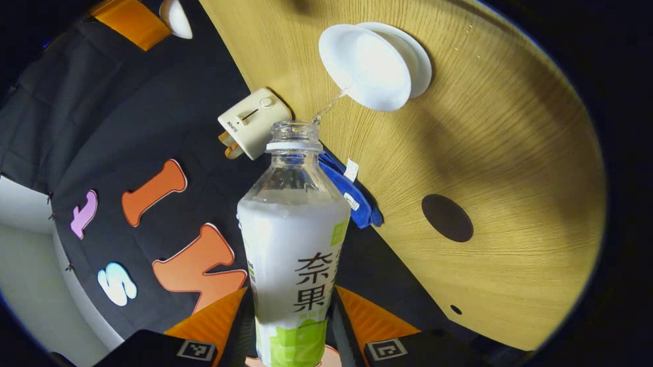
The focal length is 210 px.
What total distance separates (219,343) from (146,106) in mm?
772

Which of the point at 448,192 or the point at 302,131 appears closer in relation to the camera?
the point at 302,131

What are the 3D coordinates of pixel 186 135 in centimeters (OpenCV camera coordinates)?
(-43.7, -18.9, 55.1)

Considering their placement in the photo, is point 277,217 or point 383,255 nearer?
point 277,217

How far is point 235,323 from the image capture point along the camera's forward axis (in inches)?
2.94

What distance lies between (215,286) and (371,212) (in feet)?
1.644

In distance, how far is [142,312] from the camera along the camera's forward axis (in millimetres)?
413

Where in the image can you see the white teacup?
[372, 67]

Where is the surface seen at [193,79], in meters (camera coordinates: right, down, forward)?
(-0.402, -0.405, 0.504)

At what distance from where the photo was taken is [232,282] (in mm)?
499

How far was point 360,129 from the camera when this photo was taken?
0.992 ft

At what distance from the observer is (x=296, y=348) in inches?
3.59

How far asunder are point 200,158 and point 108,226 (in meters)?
0.544

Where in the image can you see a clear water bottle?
(293, 251)

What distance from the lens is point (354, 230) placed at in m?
0.612

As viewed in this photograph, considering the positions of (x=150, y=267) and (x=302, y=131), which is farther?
(x=150, y=267)

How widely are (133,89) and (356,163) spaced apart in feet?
2.525

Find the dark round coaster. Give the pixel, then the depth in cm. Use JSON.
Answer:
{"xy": [447, 218], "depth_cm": 26.6}

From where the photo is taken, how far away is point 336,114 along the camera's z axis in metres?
0.338

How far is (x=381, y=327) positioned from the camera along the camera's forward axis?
7.8cm
